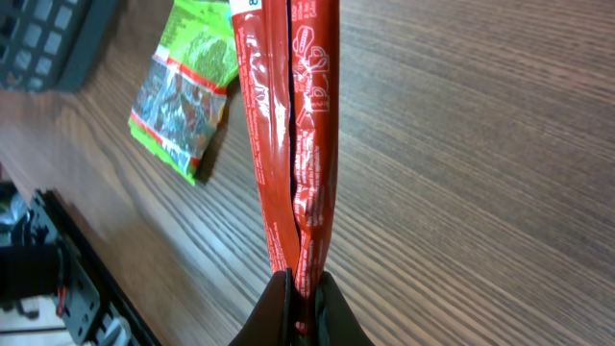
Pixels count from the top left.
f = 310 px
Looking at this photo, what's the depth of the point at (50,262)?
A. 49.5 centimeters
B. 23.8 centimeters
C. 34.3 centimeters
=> C
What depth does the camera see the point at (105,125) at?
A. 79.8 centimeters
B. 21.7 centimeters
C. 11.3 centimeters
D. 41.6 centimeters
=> D
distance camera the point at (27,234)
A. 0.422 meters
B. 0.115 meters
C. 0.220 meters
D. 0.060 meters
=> A
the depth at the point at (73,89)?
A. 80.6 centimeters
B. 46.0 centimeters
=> B
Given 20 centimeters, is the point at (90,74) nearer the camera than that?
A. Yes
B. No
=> B
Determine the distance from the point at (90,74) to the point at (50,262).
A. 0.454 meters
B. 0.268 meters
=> B
